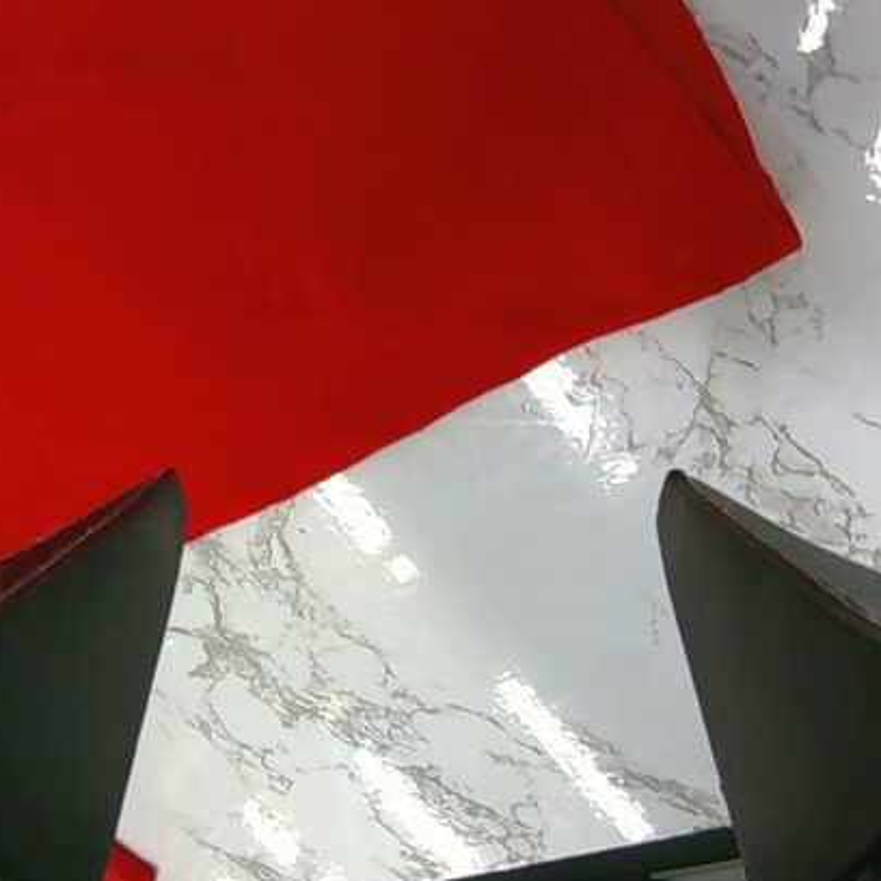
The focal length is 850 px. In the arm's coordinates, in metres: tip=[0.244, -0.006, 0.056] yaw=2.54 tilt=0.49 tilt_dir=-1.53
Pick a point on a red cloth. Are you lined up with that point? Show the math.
Red cloth: at (201, 167)
Where the gripper would land: (485, 380)
Offset right in the picture ~ -0.064 m
Offset up in the picture ~ 0.044 m
Picture right, in the arm's axes = (cos(yaw), sin(yaw)) = (cos(2.54), sin(2.54)) = (-0.824, 0.566)
Picture up, in the arm's axes = (-sin(yaw), cos(yaw)) = (-0.566, -0.824)
Move = offset right * picture right + offset up * picture up = -0.064 * (-0.824, 0.566) + 0.044 * (-0.566, -0.824) = (0.028, -0.072) m
Target = tip + move = (0.244, -0.006) + (0.028, -0.072) = (0.272, -0.078) m
Length of the move = sqrt(0.028**2 + (-0.072)**2) = 0.077 m
Lined up (within 0.02 m)? 0.077 >= 0.02, so no
